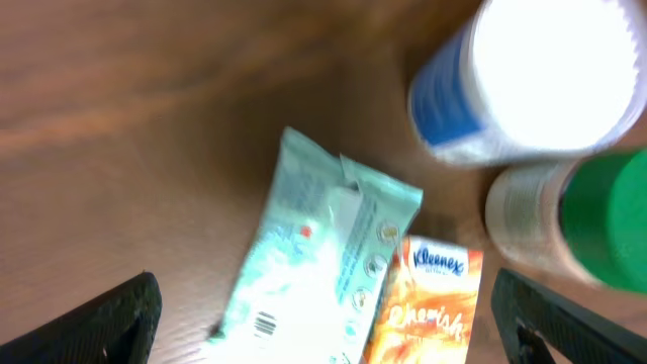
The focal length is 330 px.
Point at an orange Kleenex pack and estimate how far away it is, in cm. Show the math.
Position in the image: (425, 304)
Edges: (380, 297), (473, 318)
Apparent size = √((473 − 380)² + (318 − 297)²) = 95 px
Real size ≈ 5.3 cm
Depth = focal length × real size / apparent size = 330 × 5.3 / 95 = 18.4 cm
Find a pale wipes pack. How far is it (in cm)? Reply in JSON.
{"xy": [304, 264], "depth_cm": 17.5}
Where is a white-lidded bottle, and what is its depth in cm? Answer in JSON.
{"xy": [536, 75], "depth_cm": 13.4}
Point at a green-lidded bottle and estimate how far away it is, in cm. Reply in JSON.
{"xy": [607, 216], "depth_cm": 13.3}
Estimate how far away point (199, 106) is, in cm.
19.3
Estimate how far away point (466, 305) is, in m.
0.179
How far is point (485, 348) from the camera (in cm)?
20.5
